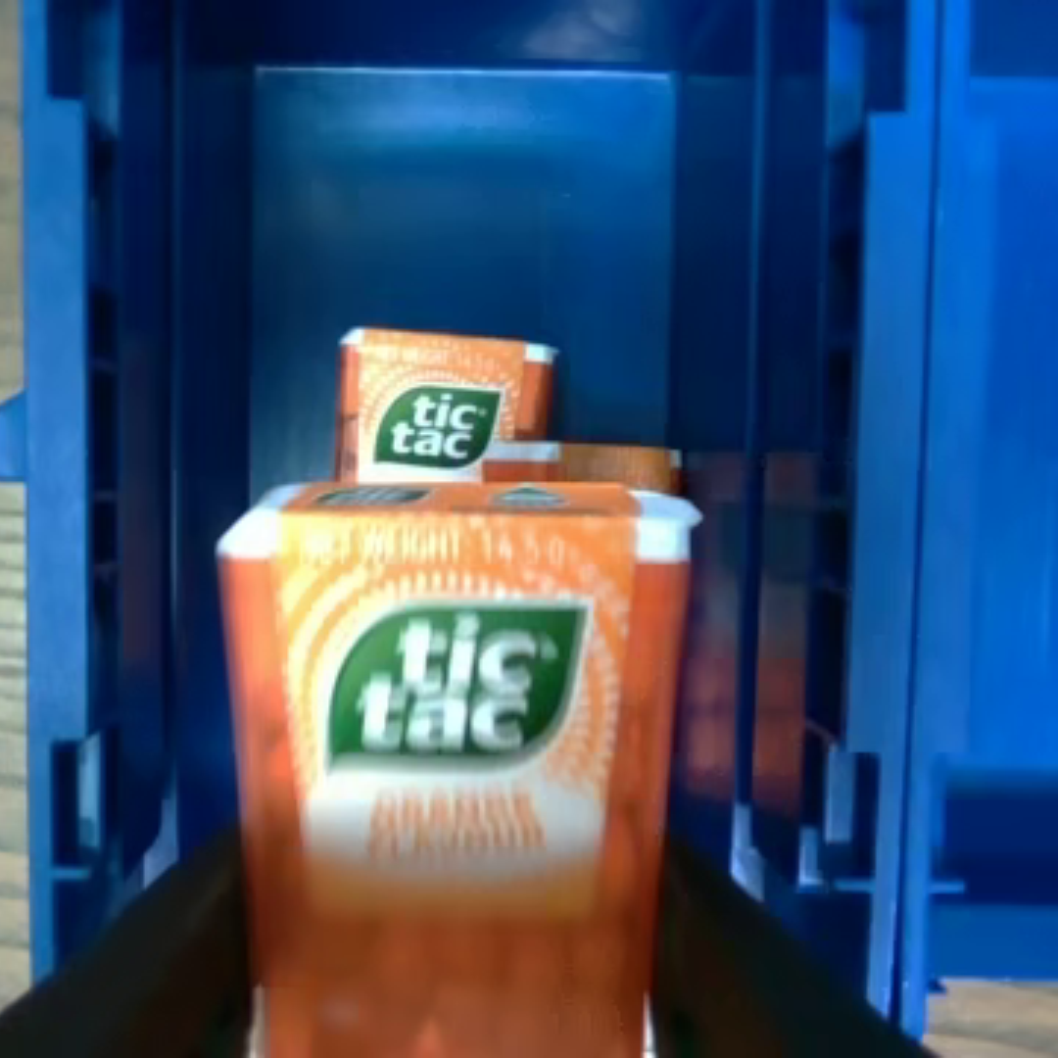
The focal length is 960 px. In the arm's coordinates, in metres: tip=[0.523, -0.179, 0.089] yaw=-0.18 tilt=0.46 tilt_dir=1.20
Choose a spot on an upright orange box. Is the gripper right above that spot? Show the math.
Upright orange box: pixel (459, 706)
Going straight down, the gripper lands at: (434, 884)
Error right in the picture ~ 0.002 m
Error up in the picture ~ 0.022 m
Picture right, in the arm's axes = (cos(yaw), sin(yaw)) = (cos(-0.18), sin(-0.18)) = (0.984, -0.179)
Picture up, in the arm's axes = (-sin(yaw), cos(yaw)) = (0.179, 0.984)
Move = error right * picture right + error up * picture up = 0.002 * (0.984, -0.179) + 0.022 * (0.179, 0.984) = (0.006, 0.021) m
Goal = tip + move = (0.523, -0.179) + (0.006, 0.021) = (0.529, -0.158) m
Length of the move = sqrt(0.006**2 + 0.021**2) = 0.022 m
Lined up (within 0.02 m)? 0.022 >= 0.02, so no
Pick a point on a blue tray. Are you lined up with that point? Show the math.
Blue tray: pixel (101, 442)
Going straight down, the gripper lands at: (434, 884)
Error right in the picture ~ -0.038 m
Error up in the picture ~ 0.045 m
Picture right, in the arm's axes = (cos(yaw), sin(yaw)) = (cos(-0.18), sin(-0.18)) = (0.984, -0.179)
Picture up, in the arm's axes = (-sin(yaw), cos(yaw)) = (0.179, 0.984)
Move = error right * picture right + error up * picture up = -0.038 * (0.984, -0.179) + 0.045 * (0.179, 0.984) = (-0.029, 0.051) m
Goal = tip + move = (0.523, -0.179) + (-0.029, 0.051) = (0.494, -0.128) m
Length of the move = sqrt((-0.029)**2 + 0.051**2) = 0.059 m
Lined up (within 0.02 m)? 0.059 >= 0.02, so no
